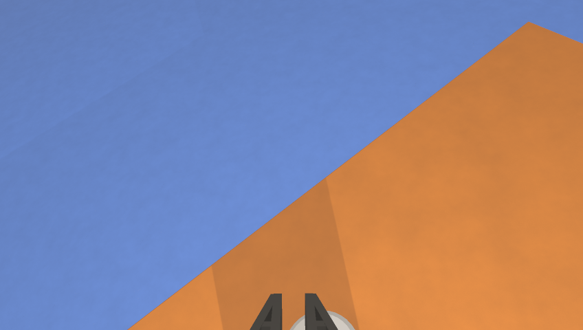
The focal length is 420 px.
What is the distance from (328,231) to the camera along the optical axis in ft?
1.814

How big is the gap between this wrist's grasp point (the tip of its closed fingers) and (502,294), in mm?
422

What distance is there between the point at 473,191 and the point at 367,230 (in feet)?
0.483

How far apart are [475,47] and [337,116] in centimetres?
64.2

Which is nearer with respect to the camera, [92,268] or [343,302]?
[343,302]

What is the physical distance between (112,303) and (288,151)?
78.7 centimetres

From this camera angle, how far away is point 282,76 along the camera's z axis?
6.009 feet

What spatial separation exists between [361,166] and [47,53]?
7.813 feet

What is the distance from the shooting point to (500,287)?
0.469 metres

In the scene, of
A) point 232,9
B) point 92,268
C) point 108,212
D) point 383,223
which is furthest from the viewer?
point 232,9

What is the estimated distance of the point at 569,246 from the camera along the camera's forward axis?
0.479 meters

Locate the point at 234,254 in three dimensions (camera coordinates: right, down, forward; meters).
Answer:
(-0.077, 0.120, 0.562)

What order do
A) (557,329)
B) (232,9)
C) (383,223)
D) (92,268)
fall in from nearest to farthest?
(557,329) < (383,223) < (92,268) < (232,9)

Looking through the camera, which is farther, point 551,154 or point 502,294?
point 551,154

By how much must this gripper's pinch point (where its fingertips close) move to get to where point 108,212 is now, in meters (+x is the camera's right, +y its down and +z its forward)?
(-0.691, 0.134, 1.451)

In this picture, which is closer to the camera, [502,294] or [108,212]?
[502,294]

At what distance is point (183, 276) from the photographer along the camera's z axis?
4.441ft

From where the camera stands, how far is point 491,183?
0.546m

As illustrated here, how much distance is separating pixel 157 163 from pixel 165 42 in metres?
0.814

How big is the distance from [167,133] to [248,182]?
0.485 metres

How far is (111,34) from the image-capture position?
233.3 cm

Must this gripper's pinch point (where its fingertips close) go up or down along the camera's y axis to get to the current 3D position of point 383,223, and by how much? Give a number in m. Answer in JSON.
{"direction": "down", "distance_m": 0.033}

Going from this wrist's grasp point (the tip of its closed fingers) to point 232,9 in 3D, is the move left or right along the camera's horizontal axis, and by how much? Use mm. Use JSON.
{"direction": "left", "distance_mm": 315}

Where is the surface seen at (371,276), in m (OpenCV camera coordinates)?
(0.097, 0.134, 0.506)

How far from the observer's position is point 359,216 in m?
0.557

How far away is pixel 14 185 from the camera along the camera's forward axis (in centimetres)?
177.2

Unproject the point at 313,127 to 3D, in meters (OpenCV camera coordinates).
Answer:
(0.084, -0.145, 1.619)
